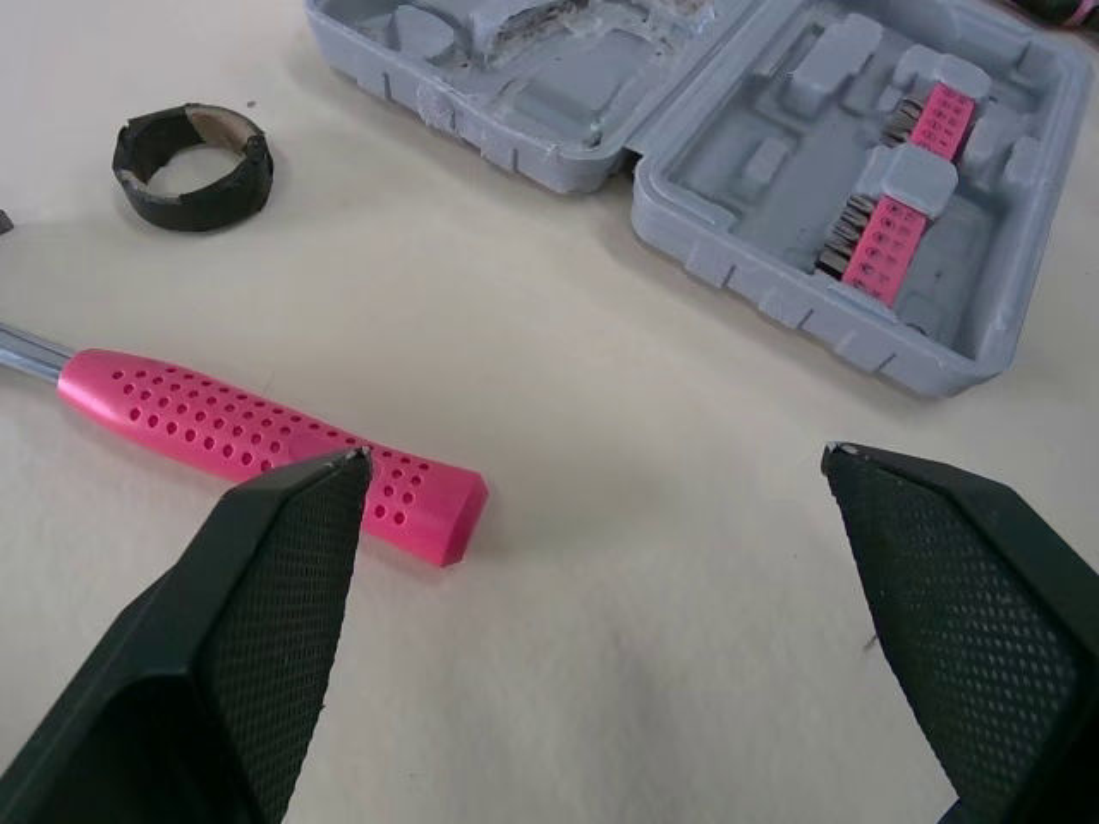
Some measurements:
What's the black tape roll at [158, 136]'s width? 4.3cm
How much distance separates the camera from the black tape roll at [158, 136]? 20.8cm
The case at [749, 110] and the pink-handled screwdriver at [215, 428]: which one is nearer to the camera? The pink-handled screwdriver
